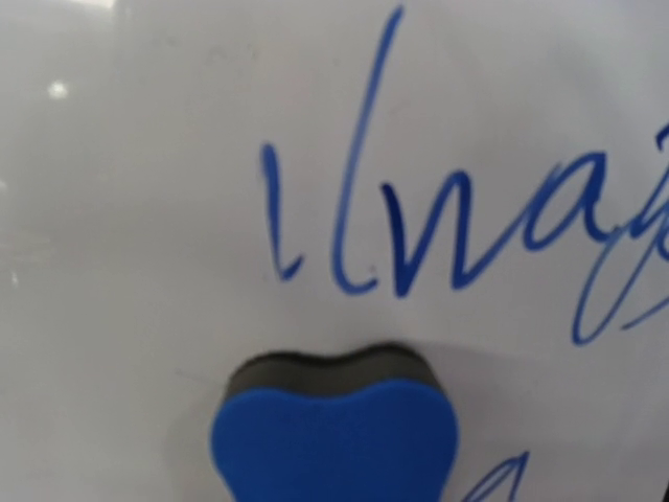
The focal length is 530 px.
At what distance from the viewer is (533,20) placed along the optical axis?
0.084 meters

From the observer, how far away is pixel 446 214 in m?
0.092

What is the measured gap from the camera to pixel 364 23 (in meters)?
0.080

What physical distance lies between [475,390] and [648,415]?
1.83 inches

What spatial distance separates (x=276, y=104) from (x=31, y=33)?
4.1cm

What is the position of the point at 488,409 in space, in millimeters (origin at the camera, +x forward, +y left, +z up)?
(105, -33, -32)

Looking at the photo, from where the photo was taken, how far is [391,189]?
89 millimetres

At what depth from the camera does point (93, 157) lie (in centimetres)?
8.2

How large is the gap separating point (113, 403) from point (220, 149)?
5.1cm

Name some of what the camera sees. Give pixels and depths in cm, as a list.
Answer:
- board [137,209]: 8.5 cm
- eraser [335,440]: 8.1 cm

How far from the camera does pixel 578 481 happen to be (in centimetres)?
11.2

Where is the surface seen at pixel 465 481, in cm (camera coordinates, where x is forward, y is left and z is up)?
(10.8, -2.9, -5.0)

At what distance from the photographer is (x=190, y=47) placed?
7.8cm

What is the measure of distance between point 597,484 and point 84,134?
13.2 centimetres

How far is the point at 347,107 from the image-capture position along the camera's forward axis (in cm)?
8.4
